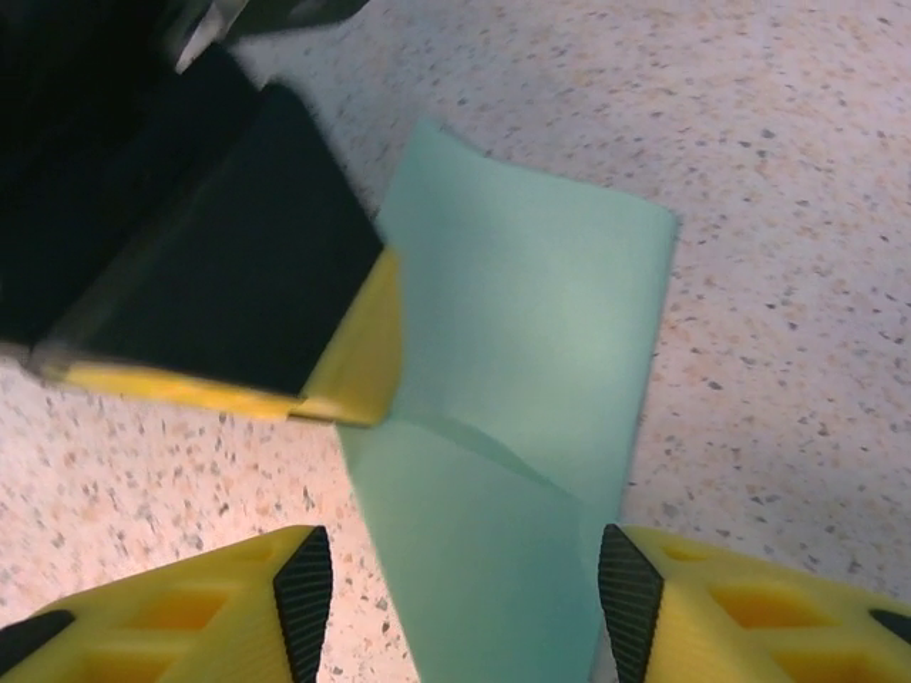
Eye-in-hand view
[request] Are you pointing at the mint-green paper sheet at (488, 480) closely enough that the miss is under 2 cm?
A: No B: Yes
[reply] A: No
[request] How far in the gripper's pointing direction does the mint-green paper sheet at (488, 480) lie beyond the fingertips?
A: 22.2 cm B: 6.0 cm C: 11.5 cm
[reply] B: 6.0 cm
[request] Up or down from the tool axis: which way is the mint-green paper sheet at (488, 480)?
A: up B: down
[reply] B: down
